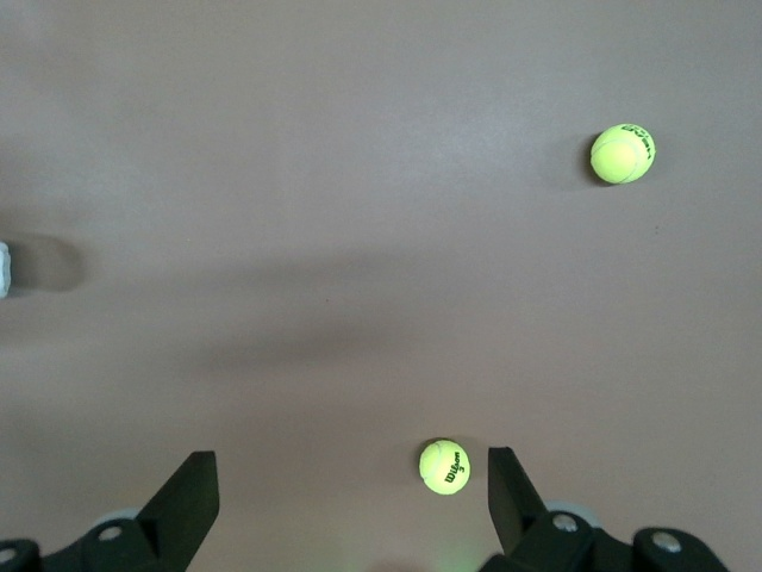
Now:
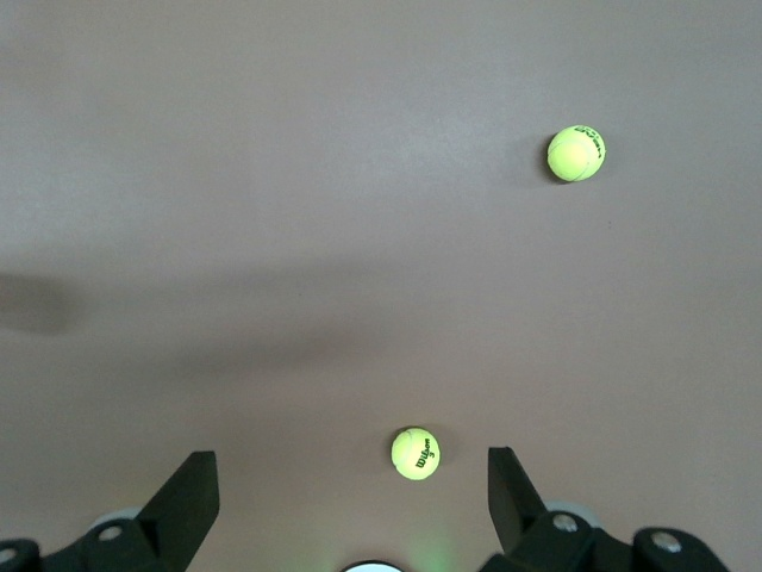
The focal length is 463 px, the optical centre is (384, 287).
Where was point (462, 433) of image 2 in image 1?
[494, 446]
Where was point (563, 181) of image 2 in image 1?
[608, 184]
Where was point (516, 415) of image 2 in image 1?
[551, 429]
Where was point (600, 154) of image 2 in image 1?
[650, 154]
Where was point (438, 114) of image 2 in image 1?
[474, 113]
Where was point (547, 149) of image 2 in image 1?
[590, 149]
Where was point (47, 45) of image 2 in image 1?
[76, 47]
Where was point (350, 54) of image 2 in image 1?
[382, 50]
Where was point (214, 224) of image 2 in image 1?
[241, 227]
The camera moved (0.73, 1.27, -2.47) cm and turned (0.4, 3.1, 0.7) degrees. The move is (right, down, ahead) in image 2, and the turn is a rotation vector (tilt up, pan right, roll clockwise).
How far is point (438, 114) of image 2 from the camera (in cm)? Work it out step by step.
Match in image 1: (474, 113)
Lens distortion: small
With the camera's turn undone = (474, 113) rotated by (-0.4, -3.1, -0.7) degrees = (446, 117)
Parallax in x = 446 - 438 = 8 px, too small to triangulate
Estimated depth: about 58.8 cm
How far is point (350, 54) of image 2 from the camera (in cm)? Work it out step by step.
Match in image 1: (382, 50)
Lens distortion: small
With the camera's turn undone = (382, 50) rotated by (-0.4, -3.1, -0.7) degrees = (354, 54)
Parallax in x = 354 - 350 = 4 px, too small to triangulate
Estimated depth: about 57.2 cm
